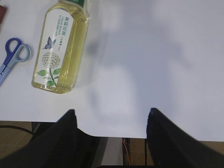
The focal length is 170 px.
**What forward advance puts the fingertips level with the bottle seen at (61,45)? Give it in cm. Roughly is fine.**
16 centimetres

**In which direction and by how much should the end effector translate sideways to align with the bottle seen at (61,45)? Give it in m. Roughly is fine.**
Left by 0.07 metres

